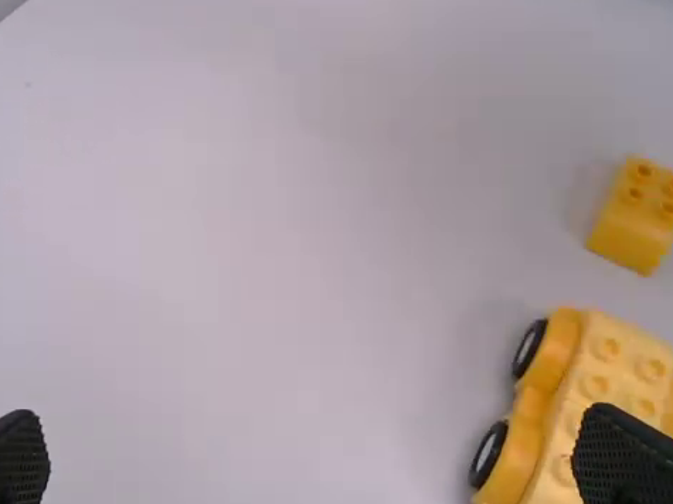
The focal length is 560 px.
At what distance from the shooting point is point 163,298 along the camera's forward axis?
0.833 ft

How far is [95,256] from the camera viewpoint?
26.3 centimetres

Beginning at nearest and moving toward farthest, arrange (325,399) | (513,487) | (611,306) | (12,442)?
(12,442)
(513,487)
(325,399)
(611,306)

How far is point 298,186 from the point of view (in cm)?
28.9

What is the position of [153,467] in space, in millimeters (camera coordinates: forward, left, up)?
(217, 73, -86)

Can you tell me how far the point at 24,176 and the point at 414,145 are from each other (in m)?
0.211

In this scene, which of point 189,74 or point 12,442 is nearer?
point 12,442

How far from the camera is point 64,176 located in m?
0.287

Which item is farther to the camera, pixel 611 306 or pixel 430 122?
pixel 430 122

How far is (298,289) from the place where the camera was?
0.851 ft

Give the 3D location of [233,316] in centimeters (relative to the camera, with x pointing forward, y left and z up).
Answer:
(25.1, 4.7, -2.9)

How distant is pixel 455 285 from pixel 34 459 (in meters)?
0.205

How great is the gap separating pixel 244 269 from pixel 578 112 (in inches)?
8.40

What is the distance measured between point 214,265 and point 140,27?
0.187 m

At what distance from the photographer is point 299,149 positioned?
0.302 meters

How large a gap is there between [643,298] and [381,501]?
0.507ft

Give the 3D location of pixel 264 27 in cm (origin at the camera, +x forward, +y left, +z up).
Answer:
(35.2, 4.7, 14.5)

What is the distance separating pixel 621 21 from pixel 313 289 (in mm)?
281

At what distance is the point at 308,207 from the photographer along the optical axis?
0.927 feet

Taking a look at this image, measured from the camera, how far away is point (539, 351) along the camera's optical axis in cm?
21.8

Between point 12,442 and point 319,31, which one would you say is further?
point 319,31

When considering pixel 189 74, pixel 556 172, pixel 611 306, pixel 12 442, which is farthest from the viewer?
pixel 189 74

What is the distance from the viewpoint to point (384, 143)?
306 millimetres
